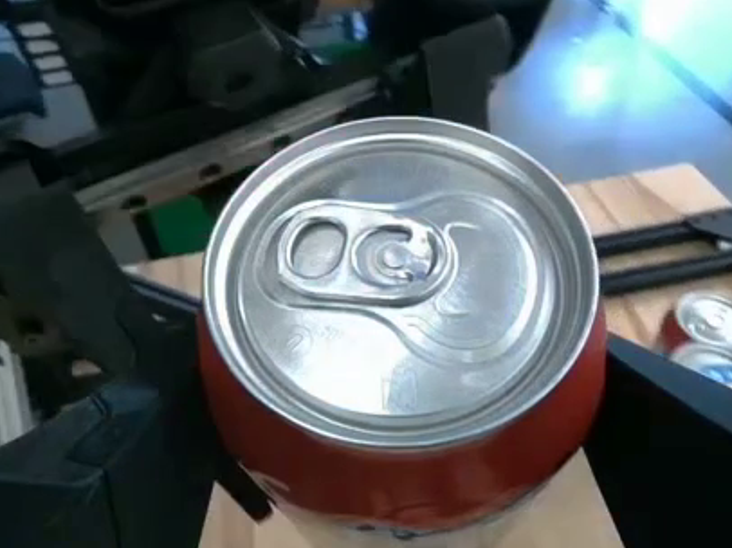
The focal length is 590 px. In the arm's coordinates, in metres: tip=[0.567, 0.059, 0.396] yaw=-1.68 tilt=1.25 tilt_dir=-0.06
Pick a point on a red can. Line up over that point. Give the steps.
Red can: at (402, 352)
Going straight down, the gripper lands at: (415, 356)
Error right in the image ≈ -0.001 m
Error up in the image ≈ -0.021 m
Image right, in the arm's axes = (cos(yaw), sin(yaw)) = (cos(-1.68), sin(-1.68)) = (-0.109, -0.994)
Image up, in the arm's axes = (-sin(yaw), cos(yaw)) = (0.994, -0.109)
Move = error right × image right + error up × image up = -0.001 × (-0.109, -0.994) + (-0.021) × (0.994, -0.109) = (-0.021, 0.003) m
New position = tip + move = (0.567, 0.059) + (-0.021, 0.003) = (0.546, 0.062) m
Length of the move = √((-0.021)² + 0.003²) = 0.021 m
Lined up before moving (within 0.02 m)? 0.021 ≥ 0.02, so no
